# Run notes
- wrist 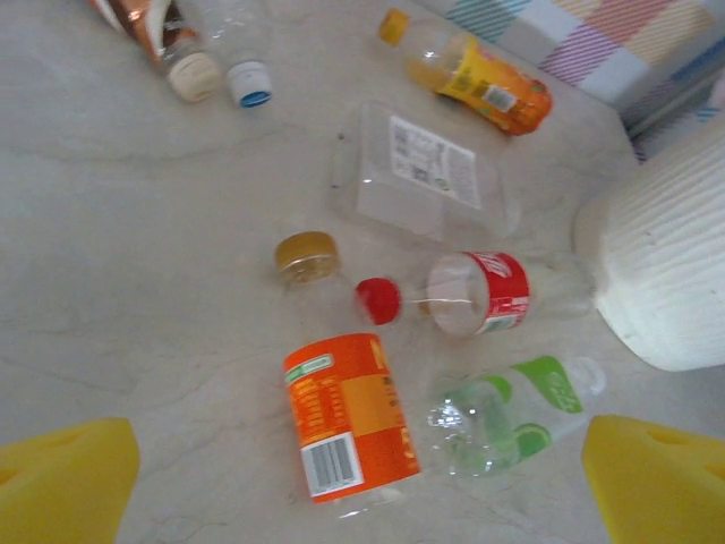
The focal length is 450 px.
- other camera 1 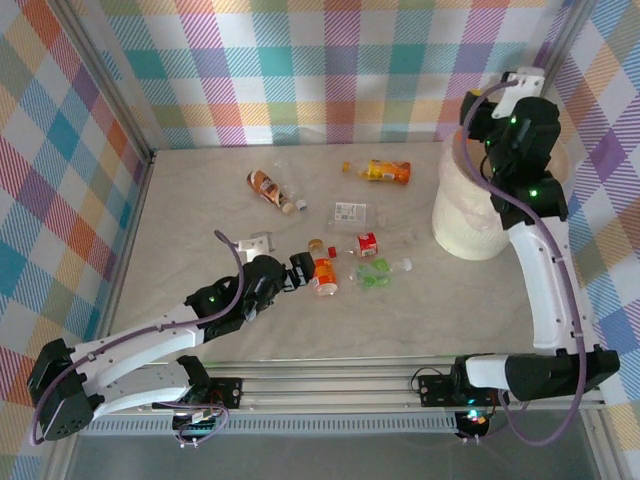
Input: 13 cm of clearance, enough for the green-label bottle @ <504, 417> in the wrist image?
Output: yep
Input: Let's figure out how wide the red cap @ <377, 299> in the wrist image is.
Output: 2.5 cm
